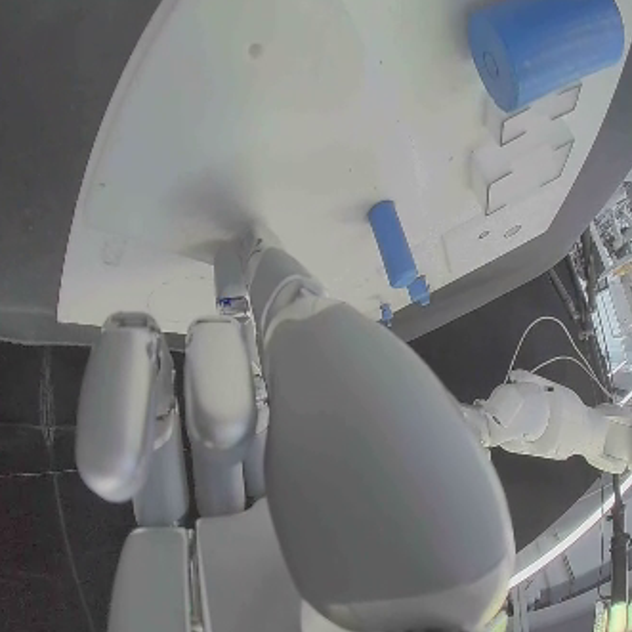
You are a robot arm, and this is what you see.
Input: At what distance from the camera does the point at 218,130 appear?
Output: 88 millimetres.
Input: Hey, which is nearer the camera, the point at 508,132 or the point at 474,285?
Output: The point at 508,132.
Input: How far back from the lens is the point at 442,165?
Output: 135 millimetres.
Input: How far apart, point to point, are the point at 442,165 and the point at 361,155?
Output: 56 millimetres.
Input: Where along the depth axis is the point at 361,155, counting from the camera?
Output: 118 millimetres.
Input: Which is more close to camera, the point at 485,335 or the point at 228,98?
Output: The point at 228,98.
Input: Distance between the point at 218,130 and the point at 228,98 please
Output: 13 millimetres.
